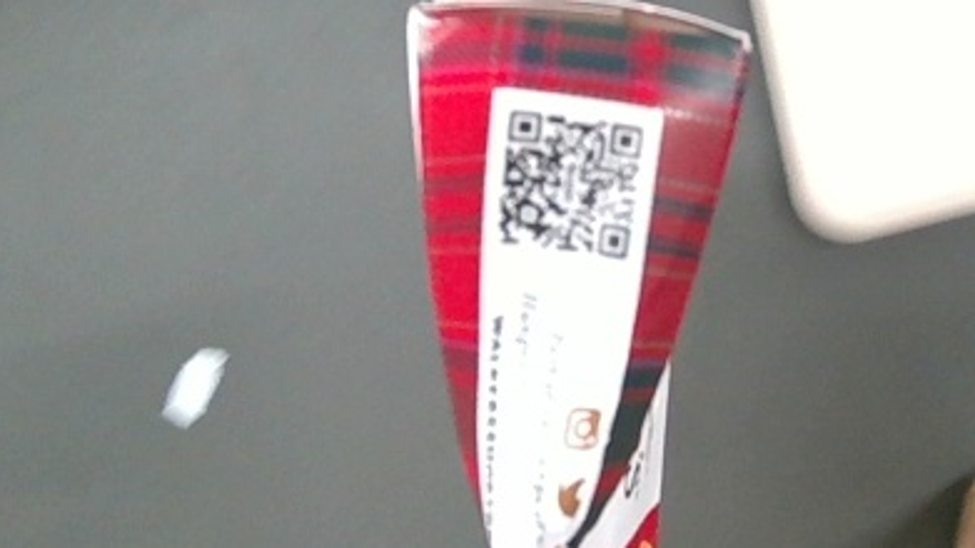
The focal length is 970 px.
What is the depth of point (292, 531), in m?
0.550
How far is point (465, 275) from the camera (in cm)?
11.5
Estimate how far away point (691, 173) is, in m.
0.115
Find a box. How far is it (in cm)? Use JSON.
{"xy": [572, 295], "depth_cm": 11.3}
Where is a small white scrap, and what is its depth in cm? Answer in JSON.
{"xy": [195, 389], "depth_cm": 52.8}
